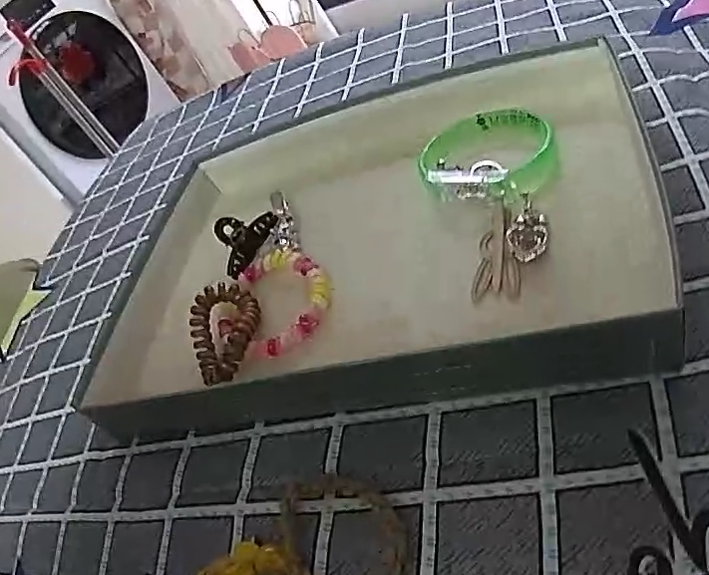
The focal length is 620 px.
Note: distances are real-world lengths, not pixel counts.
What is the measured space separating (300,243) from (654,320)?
213 mm

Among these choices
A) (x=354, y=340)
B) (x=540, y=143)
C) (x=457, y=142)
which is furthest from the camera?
(x=457, y=142)

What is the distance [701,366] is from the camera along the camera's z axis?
19.2 cm

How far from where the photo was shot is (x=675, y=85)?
0.305 m

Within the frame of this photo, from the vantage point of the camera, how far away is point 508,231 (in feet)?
0.913

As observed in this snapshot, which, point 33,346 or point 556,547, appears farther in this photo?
point 33,346

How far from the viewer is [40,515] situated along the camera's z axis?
1.022 feet

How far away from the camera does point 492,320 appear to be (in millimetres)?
249

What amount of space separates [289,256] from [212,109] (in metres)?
0.343

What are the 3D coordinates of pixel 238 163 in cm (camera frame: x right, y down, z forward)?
(-8.2, -8.8, 42.2)

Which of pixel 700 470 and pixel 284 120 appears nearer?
pixel 700 470

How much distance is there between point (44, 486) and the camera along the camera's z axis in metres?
0.327

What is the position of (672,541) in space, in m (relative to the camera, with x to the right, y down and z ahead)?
(0.098, 0.076, 0.158)

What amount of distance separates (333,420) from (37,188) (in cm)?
120.3

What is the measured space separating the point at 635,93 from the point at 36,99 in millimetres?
1630

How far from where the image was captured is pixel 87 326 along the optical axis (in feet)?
1.394

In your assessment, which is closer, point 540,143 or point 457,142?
point 540,143

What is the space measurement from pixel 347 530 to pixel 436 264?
12.9cm

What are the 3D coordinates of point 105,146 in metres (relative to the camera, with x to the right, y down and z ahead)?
(-0.618, -0.367, 1.415)

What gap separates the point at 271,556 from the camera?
0.215m

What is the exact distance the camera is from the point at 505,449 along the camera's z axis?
0.684 feet

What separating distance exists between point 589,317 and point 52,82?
1.425 meters

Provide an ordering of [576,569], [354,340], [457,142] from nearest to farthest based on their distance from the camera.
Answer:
[576,569] → [354,340] → [457,142]
